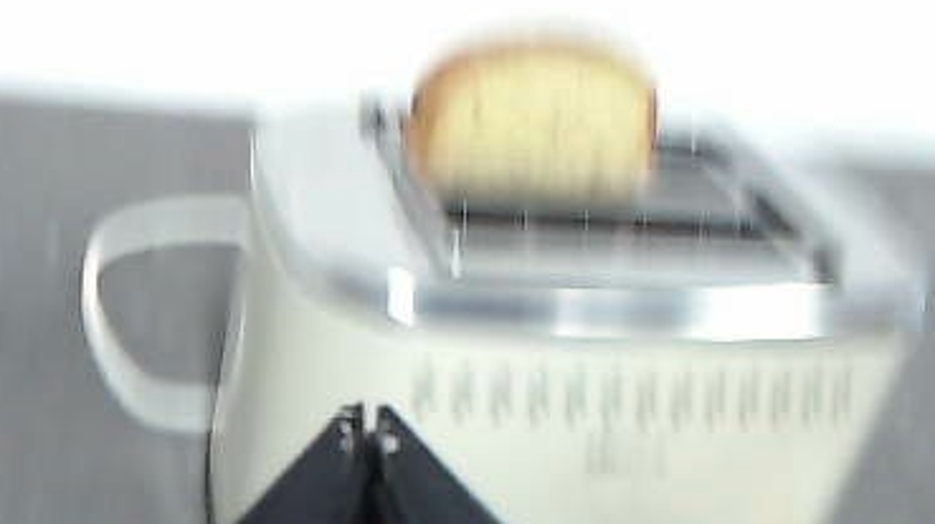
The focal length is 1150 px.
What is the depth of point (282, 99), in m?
0.900
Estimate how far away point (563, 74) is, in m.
0.452
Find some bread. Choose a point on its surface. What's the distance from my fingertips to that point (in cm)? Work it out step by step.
Where the fingertips would meet: at (365, 443), depth: about 13.3 cm
Bread: at (518, 122), depth: about 45.7 cm
Ahead = object depth - fingertip depth = 45.7 - 13.3 = 32.4 cm
Right of the fingertips: about 6.1 cm
Down from the fingertips: about -6.2 cm
Distance = sqrt(ahead^2 + right^2 + down^2) = sqrt(32.4^2 + 6.1^2 + (-6.2)^2) = 33.5 cm
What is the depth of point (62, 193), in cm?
73.6
